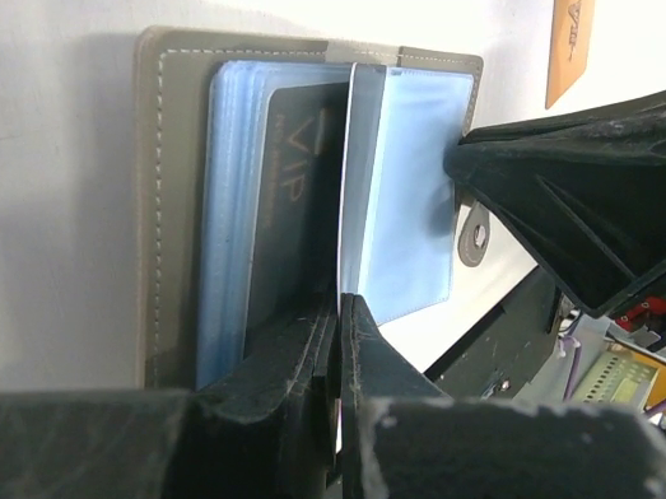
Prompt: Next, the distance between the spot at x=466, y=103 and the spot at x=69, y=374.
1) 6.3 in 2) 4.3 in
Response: 1) 6.3 in

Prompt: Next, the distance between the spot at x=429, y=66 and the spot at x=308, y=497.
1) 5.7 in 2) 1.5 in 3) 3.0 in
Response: 1) 5.7 in

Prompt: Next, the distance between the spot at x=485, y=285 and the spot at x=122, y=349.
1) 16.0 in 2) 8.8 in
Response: 2) 8.8 in

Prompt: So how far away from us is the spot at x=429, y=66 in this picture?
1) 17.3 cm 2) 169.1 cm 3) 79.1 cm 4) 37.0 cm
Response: 1) 17.3 cm

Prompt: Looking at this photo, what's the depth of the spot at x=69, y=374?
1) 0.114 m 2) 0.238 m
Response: 1) 0.114 m

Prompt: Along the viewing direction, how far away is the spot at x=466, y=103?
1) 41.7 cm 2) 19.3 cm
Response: 2) 19.3 cm

